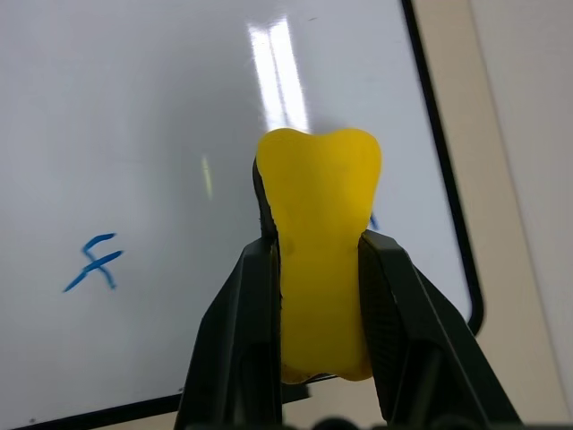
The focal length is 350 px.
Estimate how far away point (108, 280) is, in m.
0.14
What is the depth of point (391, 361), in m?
0.07
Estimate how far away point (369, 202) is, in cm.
9.5
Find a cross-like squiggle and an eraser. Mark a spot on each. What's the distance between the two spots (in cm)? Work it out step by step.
Cross-like squiggle: at (92, 263), depth ≈ 13.6 cm
Eraser: at (321, 243), depth ≈ 9.2 cm
Difference in the image plane ≈ 8.5 cm
Depth difference = 13.6 - 9.2 = 4.4 cm
Straight-line distance = √(difference in the image plane² + depth difference²) = √(8.5² + 4.4²) = 9.6 cm
